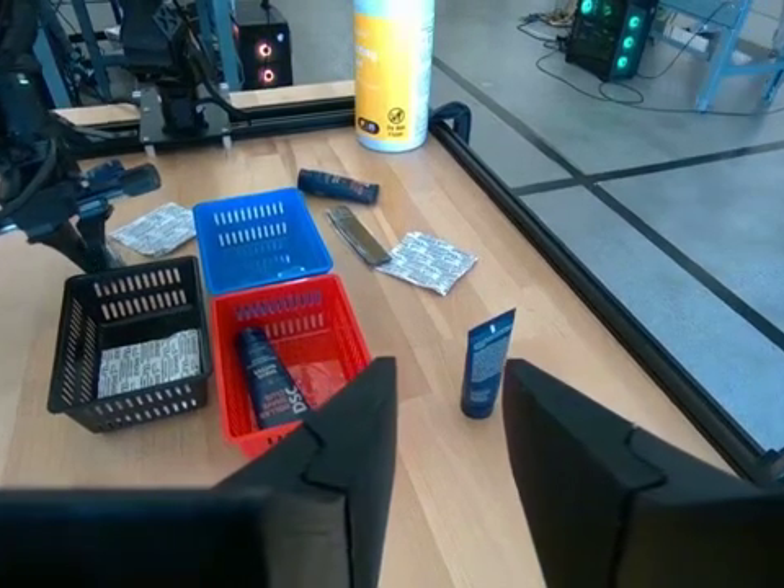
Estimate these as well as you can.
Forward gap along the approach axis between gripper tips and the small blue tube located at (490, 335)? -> 25.1 cm.
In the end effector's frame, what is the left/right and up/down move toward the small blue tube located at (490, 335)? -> Right 5.0 cm, then down 10.9 cm.
